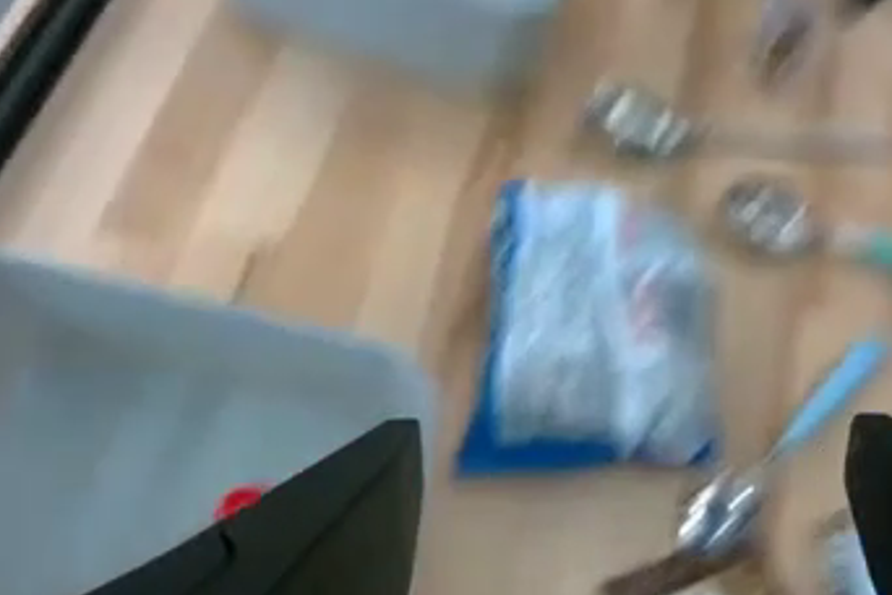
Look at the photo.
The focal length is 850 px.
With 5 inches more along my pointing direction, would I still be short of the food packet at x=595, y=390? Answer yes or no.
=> yes
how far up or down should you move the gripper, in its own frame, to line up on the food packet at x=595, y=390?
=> down by 4.0 inches
